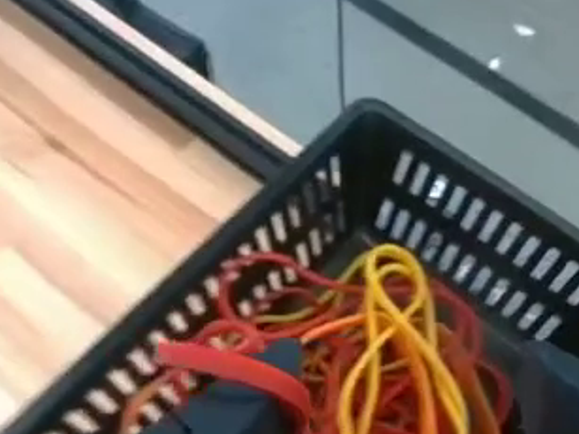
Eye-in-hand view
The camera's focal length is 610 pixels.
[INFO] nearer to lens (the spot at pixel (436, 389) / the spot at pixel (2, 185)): the spot at pixel (436, 389)
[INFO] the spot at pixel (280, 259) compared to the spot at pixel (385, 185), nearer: the spot at pixel (280, 259)
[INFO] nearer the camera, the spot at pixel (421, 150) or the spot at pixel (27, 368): the spot at pixel (421, 150)
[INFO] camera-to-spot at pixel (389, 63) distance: 1620 millimetres
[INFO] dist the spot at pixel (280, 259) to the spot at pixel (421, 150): 56 millimetres
